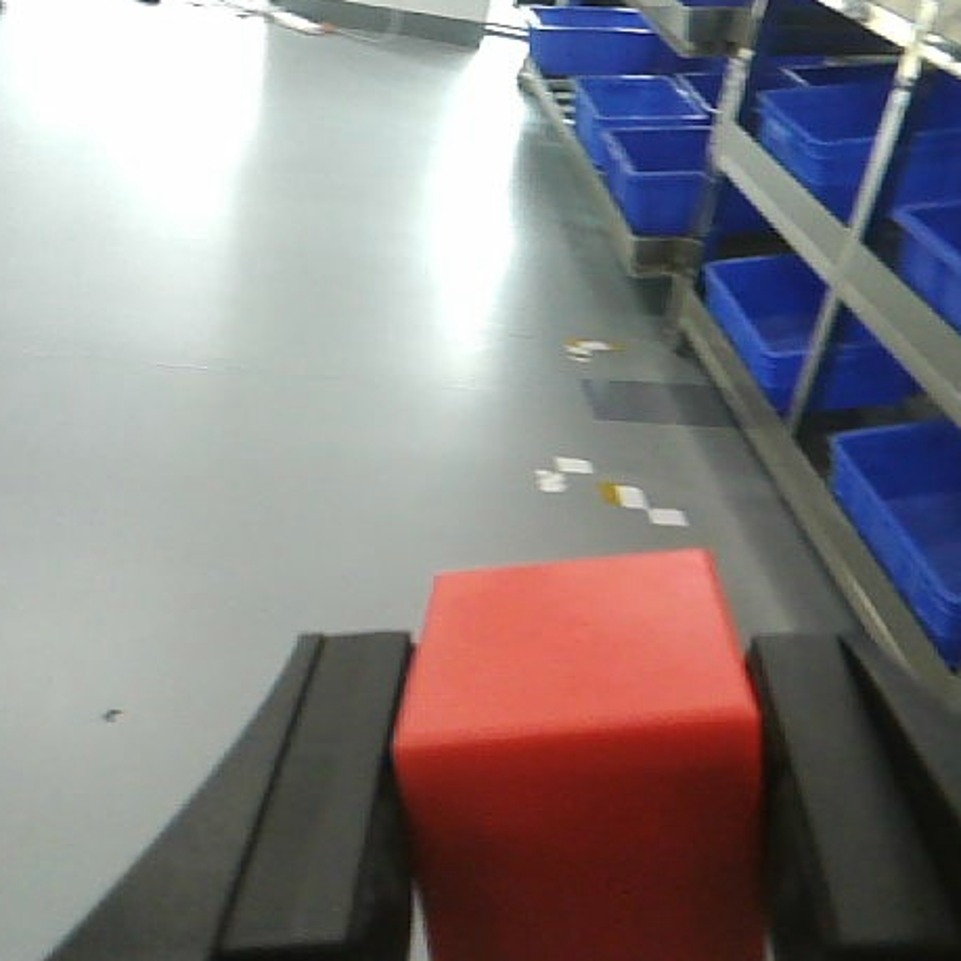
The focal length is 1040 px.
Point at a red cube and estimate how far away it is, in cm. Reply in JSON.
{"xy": [578, 742], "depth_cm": 9.1}
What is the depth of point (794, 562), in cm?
188.6
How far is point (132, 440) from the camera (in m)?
1.829
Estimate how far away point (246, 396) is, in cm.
200.5
